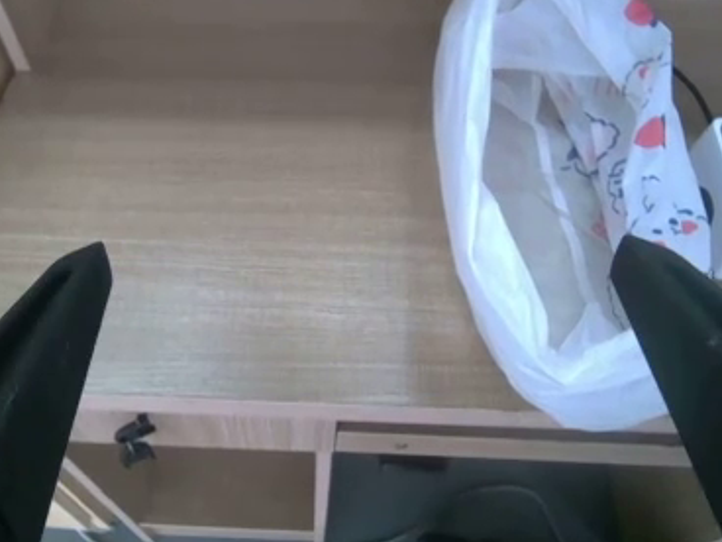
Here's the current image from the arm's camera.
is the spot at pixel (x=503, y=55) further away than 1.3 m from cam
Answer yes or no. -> no
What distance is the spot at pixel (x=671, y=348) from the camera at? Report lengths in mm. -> 115 mm
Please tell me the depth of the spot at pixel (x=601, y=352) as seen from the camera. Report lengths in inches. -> 14.5 in
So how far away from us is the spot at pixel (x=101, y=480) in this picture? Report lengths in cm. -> 74.3 cm
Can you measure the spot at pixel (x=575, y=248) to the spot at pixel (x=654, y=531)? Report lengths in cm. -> 67.8 cm
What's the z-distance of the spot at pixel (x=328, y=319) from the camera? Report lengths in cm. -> 47.2 cm
